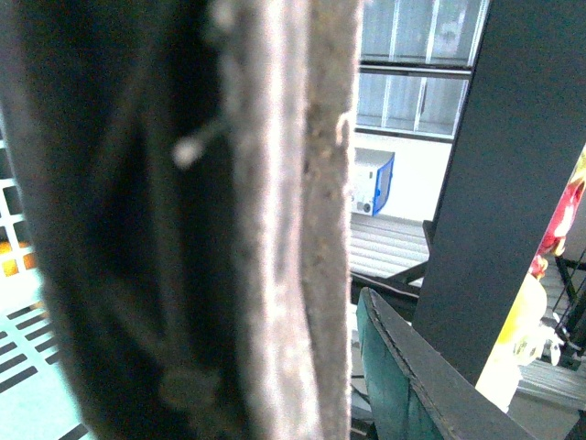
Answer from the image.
When you look at this picture and think about how far things are from the camera, which would you say is nearer, the spot at (372, 332) or the spot at (462, 390)? Answer in a sentence.
=> Checking the spot at (372, 332) against the spot at (462, 390), the one with less depth is the spot at (462, 390).
I want to know how far the spot at (441, 358) is from the spot at (372, 332). (in cm) Round it. Answer in a sentence.
=> distance from the spot at (441, 358) to the spot at (372, 332) is roughly 2 cm
Find the depth of the spot at (451, 409). (in cm) Round it. Answer in a sentence.
=> The distance between the lens and the spot at (451, 409) is 6 cm.
what is distance of the spot at (441, 358) to the camera
(in cm) Round it. Answer in a sentence.
=> Measured from the camera, the spot at (441, 358) is 7 cm away.
how far away is the spot at (381, 333) from the camera in this shot
(in cm) Round it. Answer in a sentence.
=> In camera coordinates, the spot at (381, 333) has a depth of 8 cm.
How far away from the viewer does the spot at (447, 397) sit (cm)? Round it. Answer in a sentence.
=> From where the picture was taken, the spot at (447, 397) is about 6 cm away.
